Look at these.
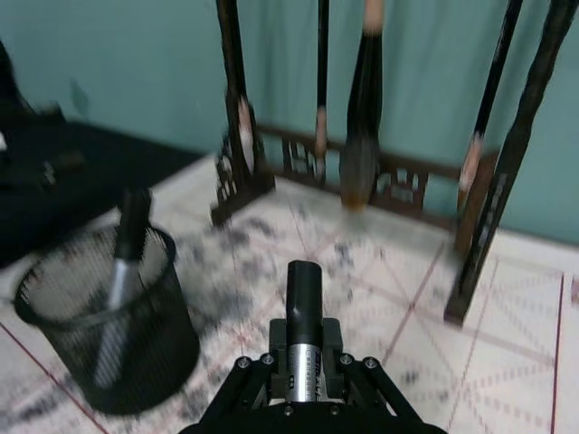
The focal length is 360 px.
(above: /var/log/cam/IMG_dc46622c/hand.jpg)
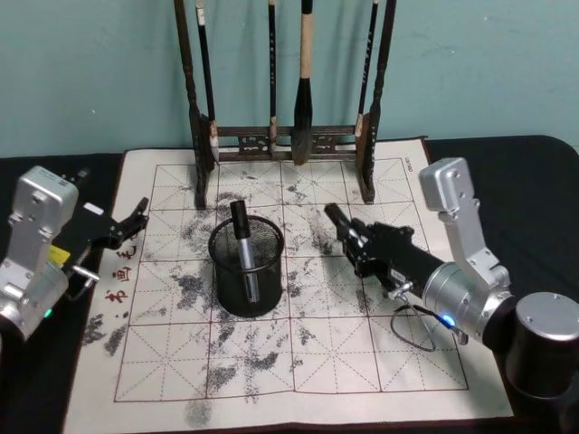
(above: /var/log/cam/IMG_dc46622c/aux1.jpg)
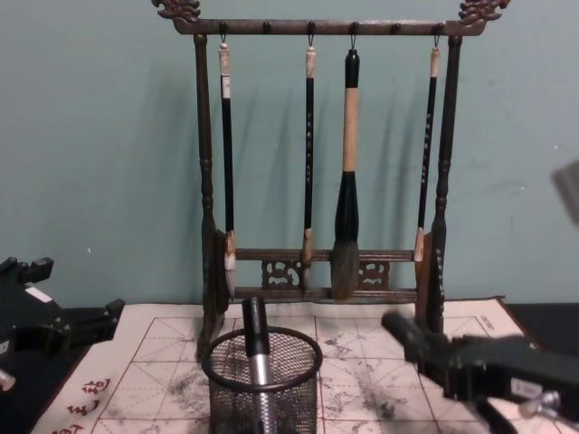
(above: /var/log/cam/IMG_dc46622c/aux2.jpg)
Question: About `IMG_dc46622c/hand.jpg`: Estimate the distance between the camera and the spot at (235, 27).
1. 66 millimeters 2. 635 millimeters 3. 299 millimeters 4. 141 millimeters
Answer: 3

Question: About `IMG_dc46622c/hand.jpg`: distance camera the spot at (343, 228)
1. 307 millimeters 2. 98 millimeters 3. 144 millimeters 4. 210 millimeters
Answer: 1

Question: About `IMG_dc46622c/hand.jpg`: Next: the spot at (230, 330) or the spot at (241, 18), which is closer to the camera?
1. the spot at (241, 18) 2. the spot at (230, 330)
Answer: 2

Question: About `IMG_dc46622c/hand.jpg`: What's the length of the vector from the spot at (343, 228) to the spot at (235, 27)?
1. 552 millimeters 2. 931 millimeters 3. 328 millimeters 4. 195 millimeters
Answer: 4

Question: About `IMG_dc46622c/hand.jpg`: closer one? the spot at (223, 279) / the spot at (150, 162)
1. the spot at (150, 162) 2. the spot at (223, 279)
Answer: 2

